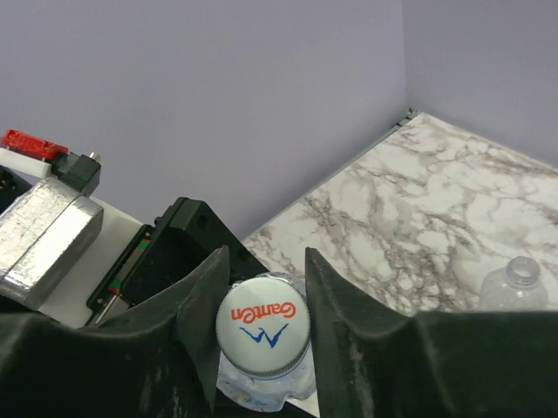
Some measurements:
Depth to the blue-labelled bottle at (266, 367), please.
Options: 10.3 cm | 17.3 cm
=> 10.3 cm
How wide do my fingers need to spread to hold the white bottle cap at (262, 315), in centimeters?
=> 2.9 cm
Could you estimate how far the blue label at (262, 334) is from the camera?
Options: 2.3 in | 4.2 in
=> 4.2 in
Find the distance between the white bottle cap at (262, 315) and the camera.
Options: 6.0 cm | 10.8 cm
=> 10.8 cm
